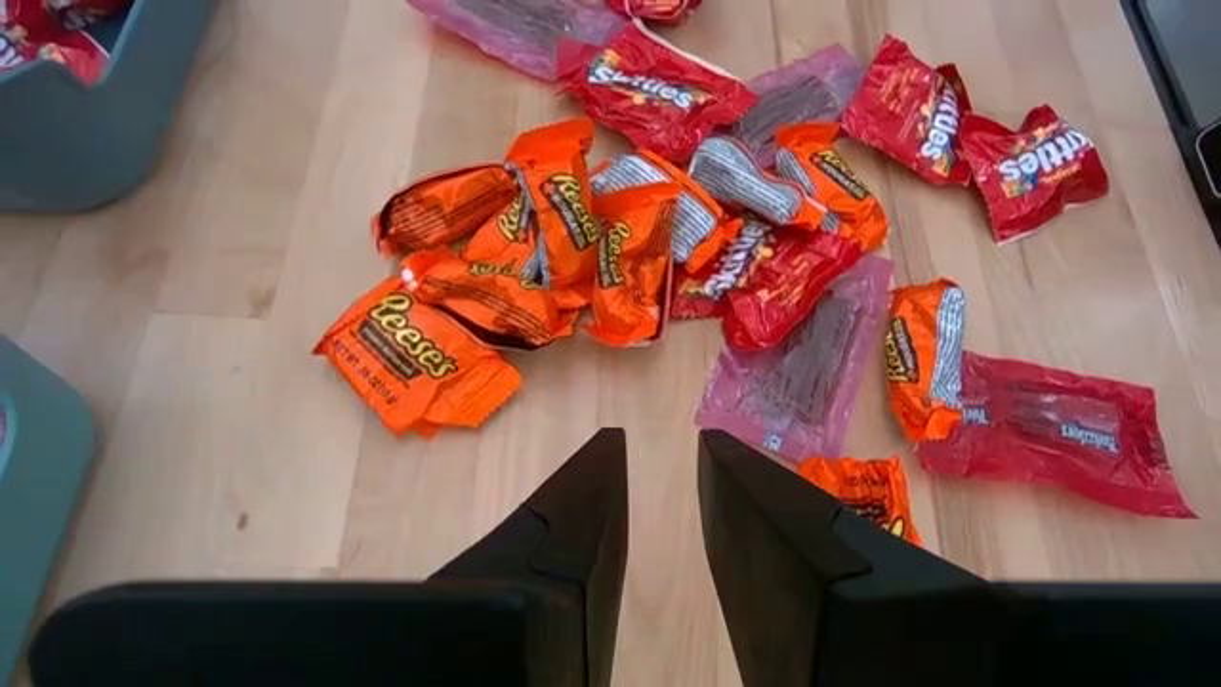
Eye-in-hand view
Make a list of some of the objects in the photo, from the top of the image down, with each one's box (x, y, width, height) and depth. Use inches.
- blue-gray plastic bin: [0, 0, 216, 212]; 9.2 in
- red candy packet: [559, 21, 196, 141]; 12.0 in
- red licorice packet: [841, 36, 130, 149]; 12.7 in
- red licorice packet: [962, 105, 146, 137]; 12.1 in
- orange candy packet: [507, 118, 94, 170]; 10.0 in
- orange candy packet: [776, 122, 113, 130]; 11.8 in
- orange candy packet: [370, 164, 149, 92]; 10.4 in
- orange candy packet: [586, 183, 95, 164]; 10.1 in
- red candy packet: [670, 219, 105, 100]; 10.7 in
- red candy packet: [723, 227, 139, 124]; 10.7 in
- orange candy packet: [403, 248, 177, 101]; 9.7 in
- orange candy packet: [313, 277, 208, 158]; 9.6 in
- orange candy packet: [885, 279, 80, 162]; 10.3 in
- blue-gray plastic bin: [0, 336, 95, 349]; 7.9 in
- red licorice packet: [918, 351, 278, 166]; 10.4 in
- orange candy packet: [797, 456, 124, 90]; 9.3 in

